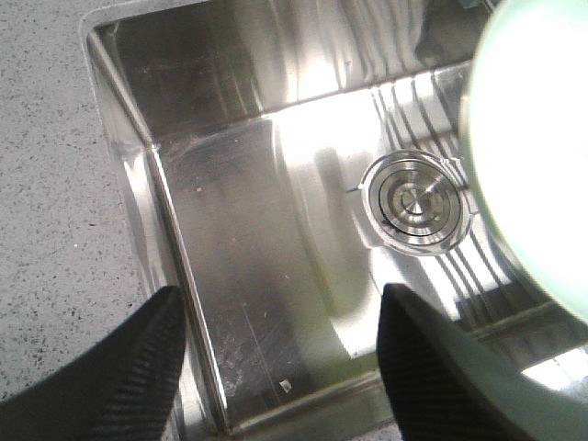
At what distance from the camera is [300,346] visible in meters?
0.478

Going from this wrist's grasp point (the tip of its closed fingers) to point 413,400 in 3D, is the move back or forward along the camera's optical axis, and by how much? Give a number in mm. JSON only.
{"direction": "back", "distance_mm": 27}

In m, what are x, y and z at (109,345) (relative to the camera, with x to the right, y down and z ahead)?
(-0.032, 0.027, 0.085)

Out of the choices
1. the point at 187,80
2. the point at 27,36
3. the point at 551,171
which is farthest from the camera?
the point at 187,80

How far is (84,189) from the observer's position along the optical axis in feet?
0.952

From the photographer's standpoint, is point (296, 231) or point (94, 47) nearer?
point (94, 47)

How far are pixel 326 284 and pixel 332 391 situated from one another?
0.374ft

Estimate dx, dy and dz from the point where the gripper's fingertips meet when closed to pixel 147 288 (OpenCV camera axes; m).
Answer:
(-0.075, 0.020, 0.132)

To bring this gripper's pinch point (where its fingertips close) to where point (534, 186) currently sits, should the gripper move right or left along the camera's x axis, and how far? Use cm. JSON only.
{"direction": "right", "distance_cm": 12.8}

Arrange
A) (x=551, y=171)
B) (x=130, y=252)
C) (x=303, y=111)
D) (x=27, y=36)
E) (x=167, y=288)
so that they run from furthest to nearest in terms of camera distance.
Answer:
(x=303, y=111) → (x=27, y=36) → (x=130, y=252) → (x=551, y=171) → (x=167, y=288)

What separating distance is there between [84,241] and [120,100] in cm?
20.2

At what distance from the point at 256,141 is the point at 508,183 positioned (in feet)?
1.213

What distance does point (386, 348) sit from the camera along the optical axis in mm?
112

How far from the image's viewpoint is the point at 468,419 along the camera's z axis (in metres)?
0.068

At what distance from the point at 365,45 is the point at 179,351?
49.2cm

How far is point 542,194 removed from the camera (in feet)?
0.762

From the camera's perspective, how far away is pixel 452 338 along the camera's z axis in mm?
88

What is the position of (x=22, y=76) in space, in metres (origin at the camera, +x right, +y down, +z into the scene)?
(-0.182, -0.087, 0.319)

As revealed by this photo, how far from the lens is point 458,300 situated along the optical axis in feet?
1.673

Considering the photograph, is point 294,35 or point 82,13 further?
point 294,35

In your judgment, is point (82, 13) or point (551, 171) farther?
point (82, 13)

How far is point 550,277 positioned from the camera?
212mm

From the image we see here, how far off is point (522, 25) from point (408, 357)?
0.647 ft

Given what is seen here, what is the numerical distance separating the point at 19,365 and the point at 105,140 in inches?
5.35

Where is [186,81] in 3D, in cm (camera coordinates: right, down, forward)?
(-9.9, -12.4, 47.1)

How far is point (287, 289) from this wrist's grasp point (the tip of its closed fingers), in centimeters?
36.8

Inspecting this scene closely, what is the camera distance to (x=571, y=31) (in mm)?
230
